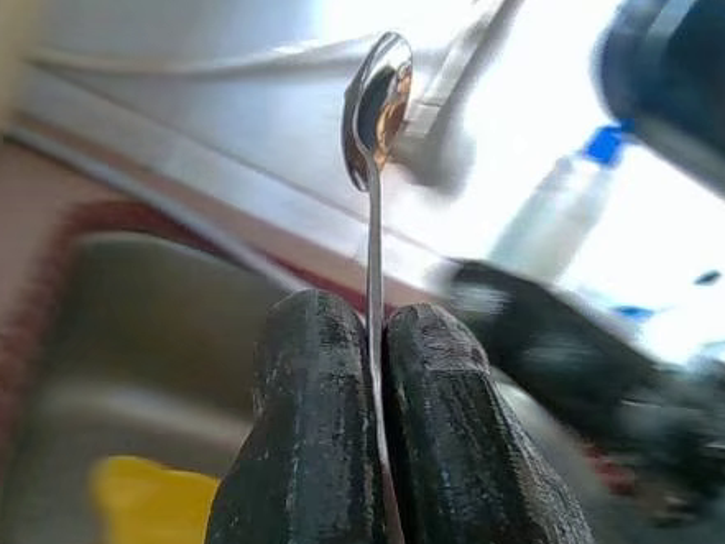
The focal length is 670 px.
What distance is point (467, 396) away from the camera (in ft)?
0.23

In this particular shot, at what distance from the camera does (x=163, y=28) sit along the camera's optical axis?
456 millimetres

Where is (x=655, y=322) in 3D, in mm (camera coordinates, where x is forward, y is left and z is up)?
(621, -267, -48)

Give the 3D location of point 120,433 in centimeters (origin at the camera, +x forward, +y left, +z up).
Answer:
(44.4, 16.7, -11.2)

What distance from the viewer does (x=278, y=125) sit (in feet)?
1.67

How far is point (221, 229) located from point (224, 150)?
0.07 meters

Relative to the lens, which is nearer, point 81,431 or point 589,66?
point 81,431

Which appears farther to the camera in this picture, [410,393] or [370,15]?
[370,15]

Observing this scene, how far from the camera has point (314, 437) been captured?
63mm

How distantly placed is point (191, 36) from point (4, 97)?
16.0cm

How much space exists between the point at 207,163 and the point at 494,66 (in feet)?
0.77

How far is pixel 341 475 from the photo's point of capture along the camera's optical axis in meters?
0.06

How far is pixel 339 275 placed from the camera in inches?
20.83

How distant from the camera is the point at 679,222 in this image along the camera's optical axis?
0.62 metres

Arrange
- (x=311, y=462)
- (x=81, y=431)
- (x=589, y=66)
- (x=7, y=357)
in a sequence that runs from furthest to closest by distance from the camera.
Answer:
(x=589, y=66) → (x=81, y=431) → (x=7, y=357) → (x=311, y=462)

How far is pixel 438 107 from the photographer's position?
526 mm

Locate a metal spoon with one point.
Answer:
[375, 97]

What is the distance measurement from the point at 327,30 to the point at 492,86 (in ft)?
0.47
